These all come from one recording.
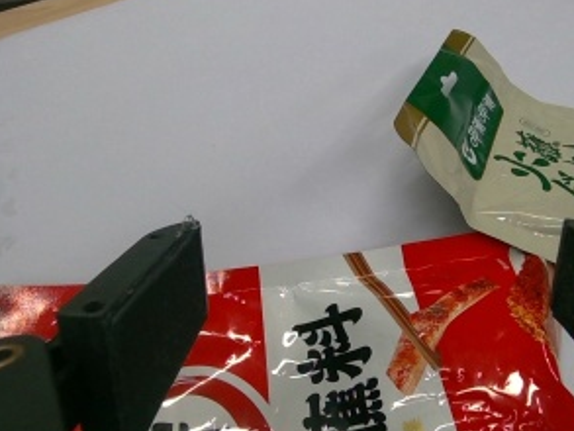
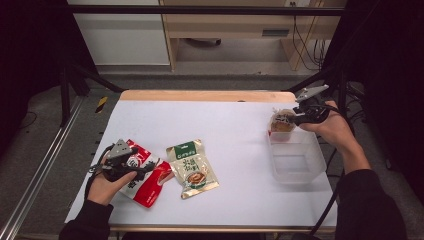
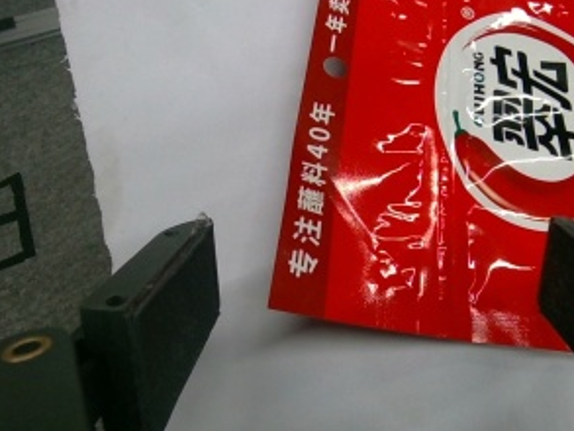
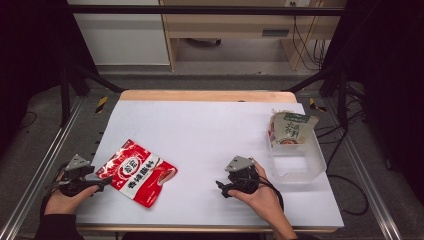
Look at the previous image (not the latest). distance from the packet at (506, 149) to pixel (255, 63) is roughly 9.4 cm
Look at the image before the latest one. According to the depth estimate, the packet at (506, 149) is 12.8 cm from the camera.
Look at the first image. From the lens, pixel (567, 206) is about 16.9 cm away.
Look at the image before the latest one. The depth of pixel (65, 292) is 79.5 cm.
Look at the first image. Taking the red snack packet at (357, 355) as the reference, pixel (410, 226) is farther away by 4.5 cm.
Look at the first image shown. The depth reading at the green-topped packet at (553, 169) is 18.8 cm.
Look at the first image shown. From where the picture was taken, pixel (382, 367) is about 14.2 cm away.
